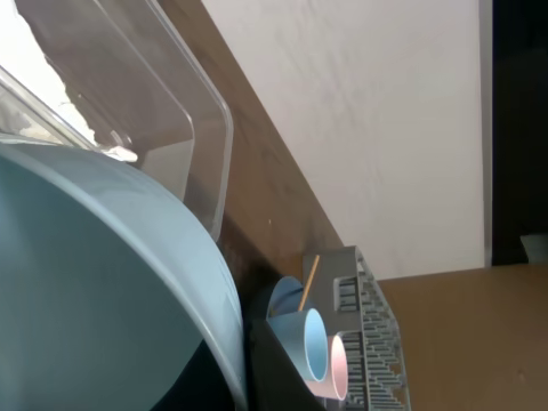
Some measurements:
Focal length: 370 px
Euclidean distance, fingertips → the blue cup near x=298, y=327? (Unit: centimetres) Something like 32.3 centimeters.
